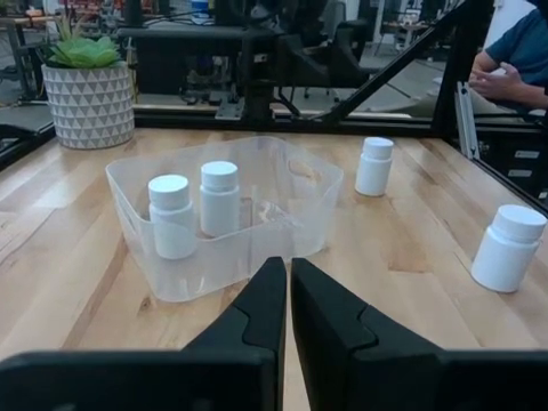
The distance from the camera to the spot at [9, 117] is 311.0 cm.
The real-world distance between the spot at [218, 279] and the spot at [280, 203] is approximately 15.0 cm.
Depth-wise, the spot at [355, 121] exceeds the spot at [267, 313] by 69.7 cm.
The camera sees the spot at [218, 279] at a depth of 31.5 cm.
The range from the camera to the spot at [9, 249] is 34.6 cm.
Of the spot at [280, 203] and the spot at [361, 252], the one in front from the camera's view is the spot at [361, 252].
